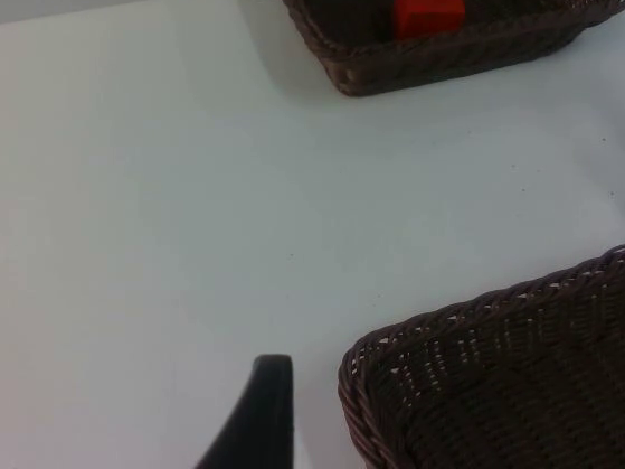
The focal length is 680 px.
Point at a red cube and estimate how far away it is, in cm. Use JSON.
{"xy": [428, 5], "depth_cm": 57.9}
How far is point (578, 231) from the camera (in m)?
0.523
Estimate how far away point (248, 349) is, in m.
0.463
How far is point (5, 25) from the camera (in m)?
0.667
